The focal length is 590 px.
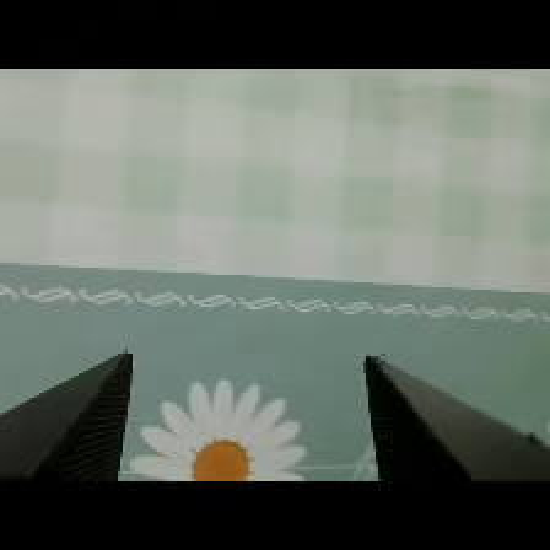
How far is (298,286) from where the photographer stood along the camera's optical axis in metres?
0.410

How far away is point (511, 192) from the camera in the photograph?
0.450m

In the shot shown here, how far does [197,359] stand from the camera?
0.390 metres

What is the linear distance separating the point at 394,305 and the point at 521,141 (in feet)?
0.541

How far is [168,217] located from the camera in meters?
0.390

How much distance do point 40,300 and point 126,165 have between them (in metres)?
0.103

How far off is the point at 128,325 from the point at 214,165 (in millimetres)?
121

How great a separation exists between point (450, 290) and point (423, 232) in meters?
0.048

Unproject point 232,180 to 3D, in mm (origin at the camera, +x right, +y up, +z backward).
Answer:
(-17, 71, -401)

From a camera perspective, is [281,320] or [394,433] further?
[281,320]

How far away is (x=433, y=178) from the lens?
43.5 cm

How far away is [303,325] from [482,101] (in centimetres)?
21.9

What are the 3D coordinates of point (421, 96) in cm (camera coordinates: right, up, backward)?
(12.1, 13.8, -43.3)

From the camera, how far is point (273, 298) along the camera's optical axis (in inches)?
15.95

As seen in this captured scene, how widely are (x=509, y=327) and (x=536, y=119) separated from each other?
0.533ft

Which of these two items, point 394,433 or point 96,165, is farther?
point 96,165

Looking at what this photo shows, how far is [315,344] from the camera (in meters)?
0.411

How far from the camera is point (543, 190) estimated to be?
0.457 meters

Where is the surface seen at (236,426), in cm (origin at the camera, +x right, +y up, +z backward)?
(-1.3, -9.5, -39.4)

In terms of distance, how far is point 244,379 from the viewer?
39.7 cm
